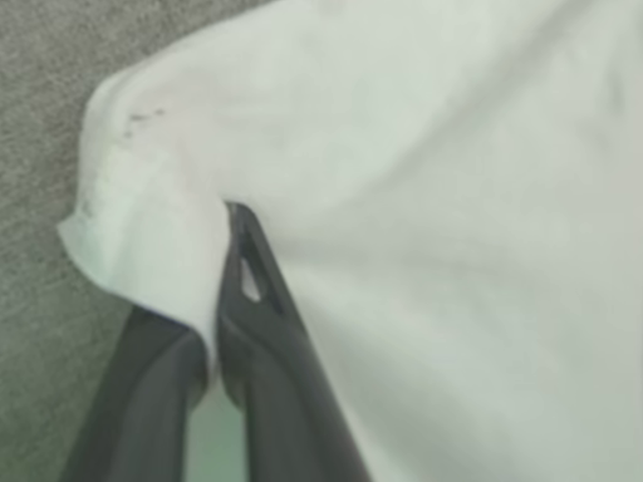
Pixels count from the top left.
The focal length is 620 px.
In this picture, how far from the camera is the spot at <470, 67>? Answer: approximately 10.8 centimetres
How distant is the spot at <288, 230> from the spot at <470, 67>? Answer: approximately 4.2 centimetres
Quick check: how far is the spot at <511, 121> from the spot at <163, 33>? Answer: approximately 5.9 centimetres
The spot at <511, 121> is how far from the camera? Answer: approximately 10.9 centimetres
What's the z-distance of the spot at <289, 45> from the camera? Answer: approximately 9.9 centimetres
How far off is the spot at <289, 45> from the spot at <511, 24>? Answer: approximately 3.9 centimetres
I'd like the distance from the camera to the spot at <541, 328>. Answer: approximately 11.0 centimetres
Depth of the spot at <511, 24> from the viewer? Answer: approximately 11.0 centimetres
